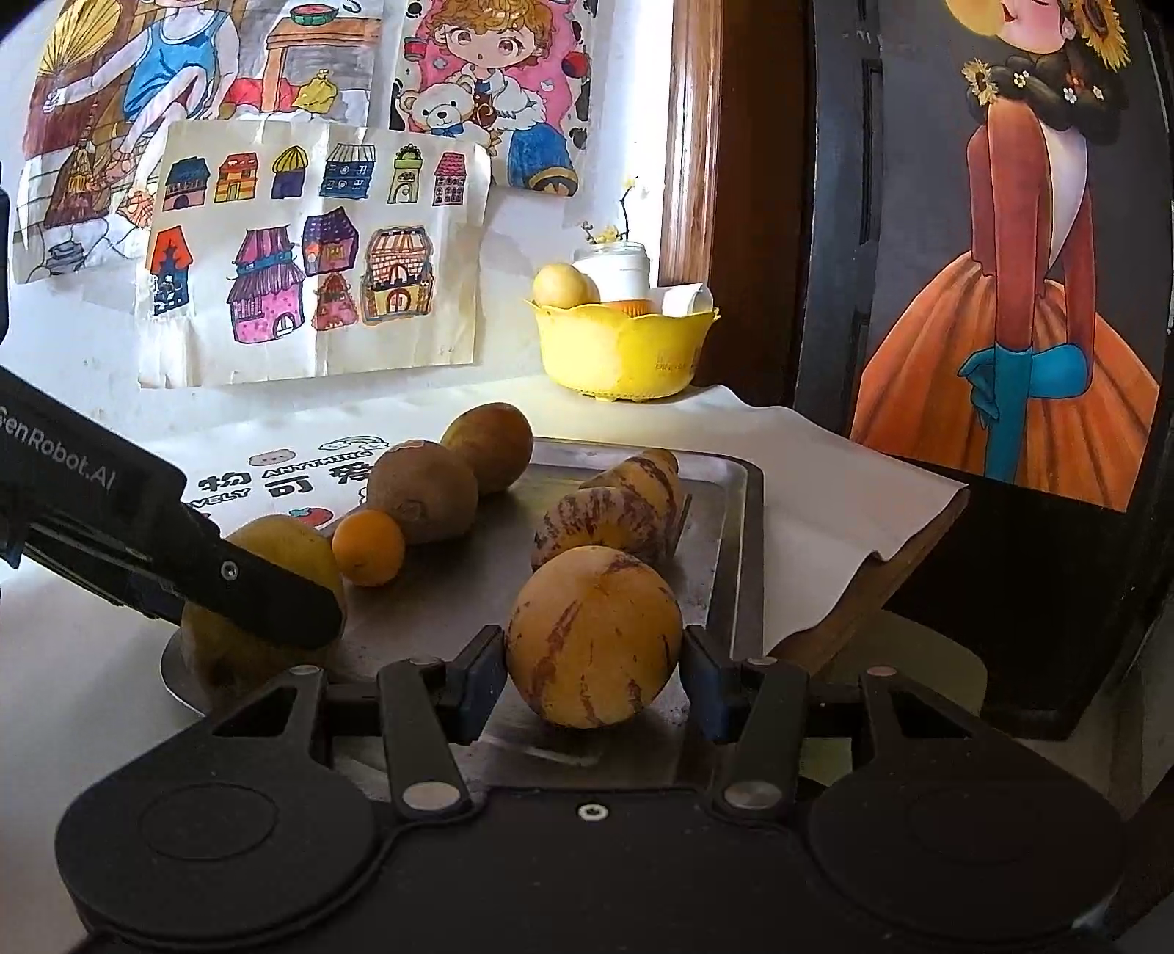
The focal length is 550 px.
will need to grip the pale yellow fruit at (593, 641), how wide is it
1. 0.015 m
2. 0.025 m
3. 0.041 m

3.

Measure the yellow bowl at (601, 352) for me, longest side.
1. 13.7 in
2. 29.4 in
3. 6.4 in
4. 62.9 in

3.

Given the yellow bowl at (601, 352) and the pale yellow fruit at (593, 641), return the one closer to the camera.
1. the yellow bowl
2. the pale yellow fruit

2.

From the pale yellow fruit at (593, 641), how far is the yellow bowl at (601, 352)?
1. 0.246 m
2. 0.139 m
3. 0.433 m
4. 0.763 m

3.

